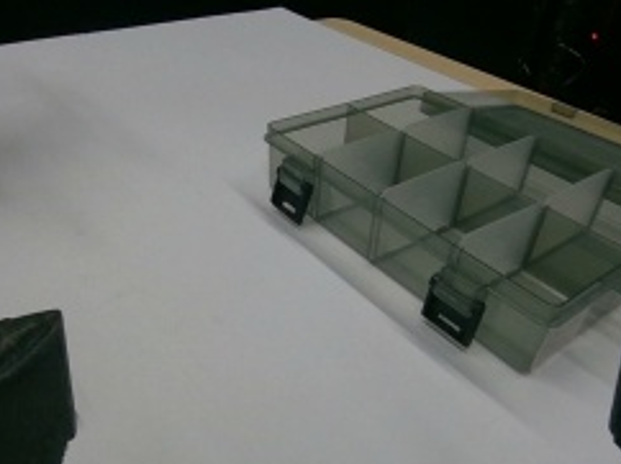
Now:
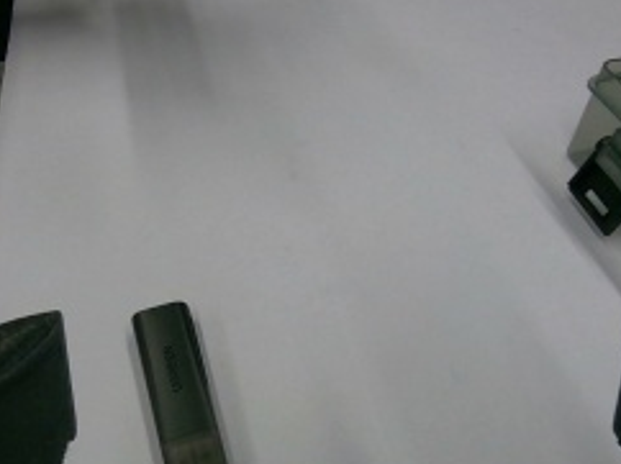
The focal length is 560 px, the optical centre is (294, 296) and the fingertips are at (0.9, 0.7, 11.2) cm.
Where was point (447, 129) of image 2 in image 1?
[186, 185]
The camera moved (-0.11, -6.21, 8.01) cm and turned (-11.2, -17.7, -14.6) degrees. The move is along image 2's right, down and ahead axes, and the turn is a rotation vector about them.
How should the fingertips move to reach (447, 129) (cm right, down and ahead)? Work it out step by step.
Match in image 1: (186, 185)
Lens distortion: small
Without the rotation = (186, 185) rotated by (11.2, 17.7, 14.6) degrees = (406, 63)
Shift in y = 63 - 129 = -66 px
Pixels from centre = 63 - 296 = -233 px
Depth = (focal length * move down - pixels from centre * move ahead) / shift = (560 * (-6.21) - (-233) * 8.01) / (-66) = (-3477.6 - (-1866.33)) / (-66) = -1611.27 / (-66) = 24.4 cm
Right of the camera = (x - centre x) * depth / focal length = (447 - 294) * 24.4 / 560 = 6.7 cm
Down from the camera = (y - centre y) * depth / focal length = (129 - 296) * 24.4 / 560 = -7.3 cm
From the fingertips = (right, down, depth) - fingertips = (6.7, -7.3, 24.4) - (0.9, 0.7, 11.2) = (5.8, -8.0, 13.2) cm
Between the fingers? no
